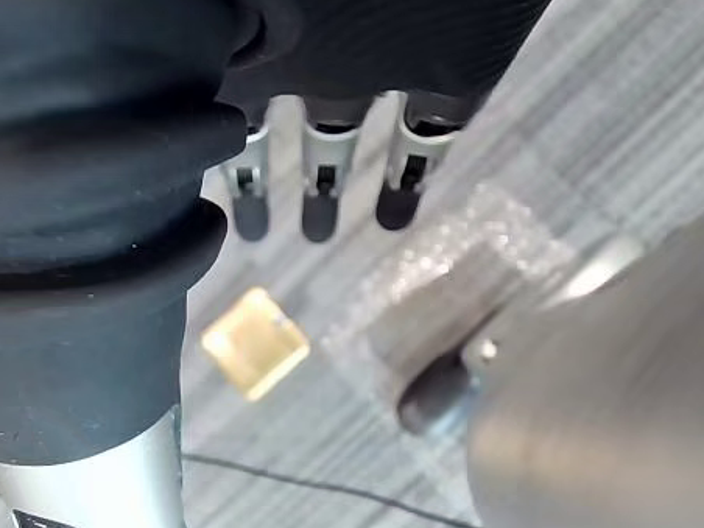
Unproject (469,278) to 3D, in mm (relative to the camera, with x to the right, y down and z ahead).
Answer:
(145, 19, 608)

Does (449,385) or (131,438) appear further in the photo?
(449,385)

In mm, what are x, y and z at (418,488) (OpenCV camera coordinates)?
(75, 258, 532)

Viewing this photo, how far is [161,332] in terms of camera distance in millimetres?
59

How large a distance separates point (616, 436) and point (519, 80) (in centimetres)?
59.6

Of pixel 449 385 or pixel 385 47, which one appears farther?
pixel 449 385

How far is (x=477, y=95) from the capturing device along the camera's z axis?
93 millimetres

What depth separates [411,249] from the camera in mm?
621

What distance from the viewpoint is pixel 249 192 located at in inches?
5.74

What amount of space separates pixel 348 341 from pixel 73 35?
0.538 m

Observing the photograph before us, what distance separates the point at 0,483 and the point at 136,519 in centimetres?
2.0

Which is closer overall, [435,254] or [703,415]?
[703,415]

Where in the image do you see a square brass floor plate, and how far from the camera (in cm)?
(254, 346), 56.9 cm

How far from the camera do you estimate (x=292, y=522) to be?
0.542 m

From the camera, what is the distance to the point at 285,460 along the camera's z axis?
55.3cm

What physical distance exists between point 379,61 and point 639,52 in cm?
71.2

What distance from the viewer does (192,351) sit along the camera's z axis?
1.920ft

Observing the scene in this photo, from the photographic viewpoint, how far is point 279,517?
21.42 inches
